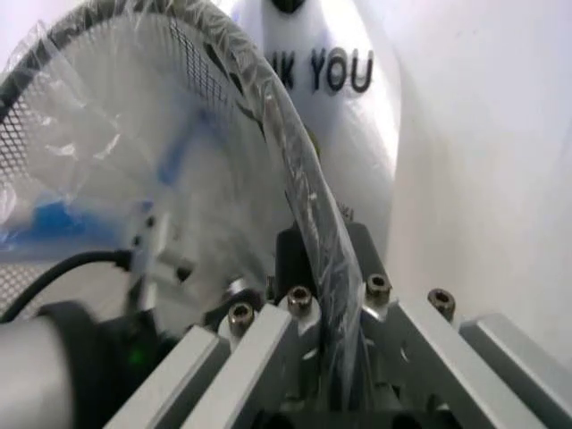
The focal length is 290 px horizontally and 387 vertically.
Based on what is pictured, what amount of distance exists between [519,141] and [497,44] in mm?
110

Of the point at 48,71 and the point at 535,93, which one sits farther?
the point at 535,93

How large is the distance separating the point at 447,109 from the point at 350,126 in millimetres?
160

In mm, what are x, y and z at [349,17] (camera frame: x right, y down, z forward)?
(80, -183, 349)

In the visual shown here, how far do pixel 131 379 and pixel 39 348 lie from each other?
0.117ft

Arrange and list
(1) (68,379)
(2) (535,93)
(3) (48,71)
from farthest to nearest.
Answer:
(2) (535,93) → (3) (48,71) → (1) (68,379)

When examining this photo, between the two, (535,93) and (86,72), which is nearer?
(86,72)

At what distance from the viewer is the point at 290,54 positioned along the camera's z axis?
396 mm

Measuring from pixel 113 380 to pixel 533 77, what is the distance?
52.2cm

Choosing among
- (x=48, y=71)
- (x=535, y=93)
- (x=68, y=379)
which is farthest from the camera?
(x=535, y=93)

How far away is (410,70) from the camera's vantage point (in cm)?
39.8

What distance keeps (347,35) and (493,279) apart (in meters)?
0.382

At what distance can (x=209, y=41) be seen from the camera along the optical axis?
4.59 inches

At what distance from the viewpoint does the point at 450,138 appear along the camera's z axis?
0.418m

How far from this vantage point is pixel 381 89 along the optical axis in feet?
1.124

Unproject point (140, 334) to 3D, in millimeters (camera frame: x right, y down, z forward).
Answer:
(-67, 41, 135)

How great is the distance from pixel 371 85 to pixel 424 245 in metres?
0.232

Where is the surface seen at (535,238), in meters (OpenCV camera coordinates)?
(0.393, 0.022, 0.447)

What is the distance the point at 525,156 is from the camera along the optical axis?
1.361ft

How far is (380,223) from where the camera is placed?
1.154ft

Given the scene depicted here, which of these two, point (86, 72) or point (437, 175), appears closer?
point (86, 72)

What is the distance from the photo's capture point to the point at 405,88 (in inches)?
15.95

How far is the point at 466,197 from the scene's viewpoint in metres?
0.440
